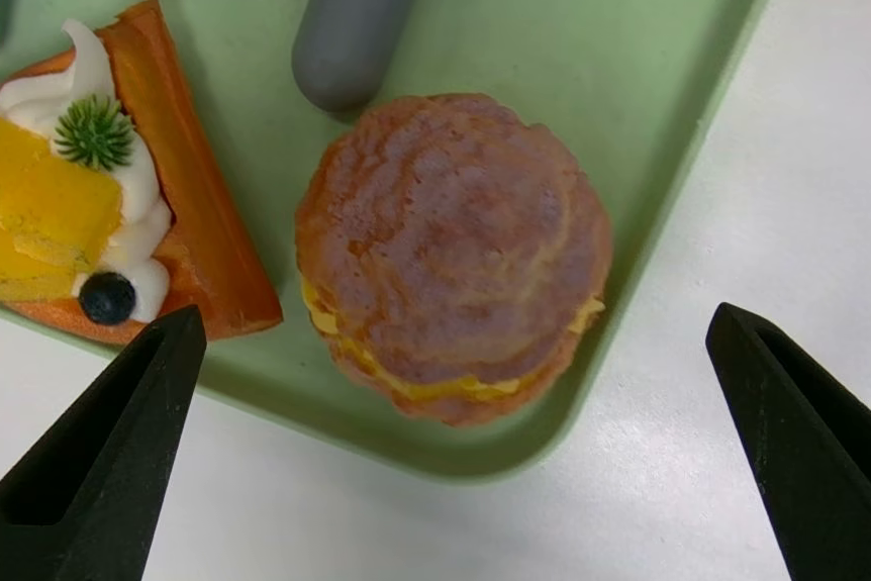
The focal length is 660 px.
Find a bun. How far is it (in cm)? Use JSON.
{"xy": [452, 254], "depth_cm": 12.8}
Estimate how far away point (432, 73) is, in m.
0.173
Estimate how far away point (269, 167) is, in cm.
18.4
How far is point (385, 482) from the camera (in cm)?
20.2
